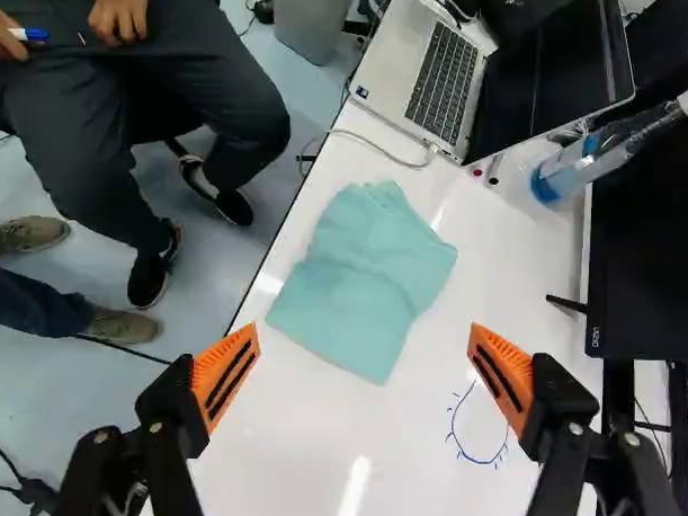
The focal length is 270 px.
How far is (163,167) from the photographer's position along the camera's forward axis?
107.5 cm

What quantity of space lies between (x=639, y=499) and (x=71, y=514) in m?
0.172

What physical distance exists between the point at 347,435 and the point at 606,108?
0.495 m

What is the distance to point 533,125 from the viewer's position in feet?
1.265

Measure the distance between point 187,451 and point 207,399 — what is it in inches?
0.81

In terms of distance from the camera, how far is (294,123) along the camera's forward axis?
51.10 inches

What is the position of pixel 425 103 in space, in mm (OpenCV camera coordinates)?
(140, -266, 468)

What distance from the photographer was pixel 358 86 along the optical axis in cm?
43.1

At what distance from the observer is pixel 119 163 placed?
1.728ft

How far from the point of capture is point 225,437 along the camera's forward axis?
261 millimetres

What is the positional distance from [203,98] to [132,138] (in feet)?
0.713

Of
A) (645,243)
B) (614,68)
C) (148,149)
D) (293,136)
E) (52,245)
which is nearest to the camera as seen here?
(614,68)

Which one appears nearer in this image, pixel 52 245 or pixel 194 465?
pixel 194 465

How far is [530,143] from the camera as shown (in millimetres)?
551

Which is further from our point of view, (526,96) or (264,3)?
(264,3)

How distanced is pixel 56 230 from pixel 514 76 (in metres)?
1.308

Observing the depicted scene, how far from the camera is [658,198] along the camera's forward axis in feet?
1.252

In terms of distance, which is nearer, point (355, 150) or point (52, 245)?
point (355, 150)

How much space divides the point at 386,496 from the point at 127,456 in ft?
0.976

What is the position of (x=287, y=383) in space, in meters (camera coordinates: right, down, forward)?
(-0.061, 0.137, 0.291)

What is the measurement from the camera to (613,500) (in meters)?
0.082

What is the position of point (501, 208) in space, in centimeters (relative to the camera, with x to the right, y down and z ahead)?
(28.3, -8.7, 47.2)

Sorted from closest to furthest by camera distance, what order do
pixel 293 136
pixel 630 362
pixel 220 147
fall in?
pixel 630 362 → pixel 220 147 → pixel 293 136
